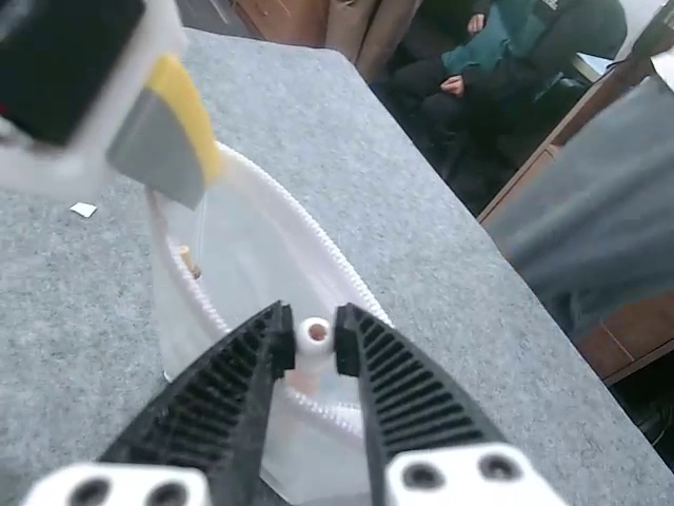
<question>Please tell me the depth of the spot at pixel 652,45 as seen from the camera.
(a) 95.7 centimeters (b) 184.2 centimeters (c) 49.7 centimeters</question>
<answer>(a)</answer>
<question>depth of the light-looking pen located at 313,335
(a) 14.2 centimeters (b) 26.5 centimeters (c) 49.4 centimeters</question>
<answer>(a)</answer>
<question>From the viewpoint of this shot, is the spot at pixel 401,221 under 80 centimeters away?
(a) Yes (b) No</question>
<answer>(a)</answer>
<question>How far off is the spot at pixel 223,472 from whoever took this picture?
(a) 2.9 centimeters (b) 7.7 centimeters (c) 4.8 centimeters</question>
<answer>(b)</answer>
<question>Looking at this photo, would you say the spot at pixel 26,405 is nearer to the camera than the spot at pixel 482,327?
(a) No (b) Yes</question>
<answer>(b)</answer>
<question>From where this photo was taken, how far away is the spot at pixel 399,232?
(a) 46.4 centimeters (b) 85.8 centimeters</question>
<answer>(a)</answer>
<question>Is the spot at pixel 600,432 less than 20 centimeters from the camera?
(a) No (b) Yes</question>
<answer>(a)</answer>
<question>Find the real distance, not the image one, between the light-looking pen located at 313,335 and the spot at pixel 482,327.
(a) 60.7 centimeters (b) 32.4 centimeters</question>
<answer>(b)</answer>
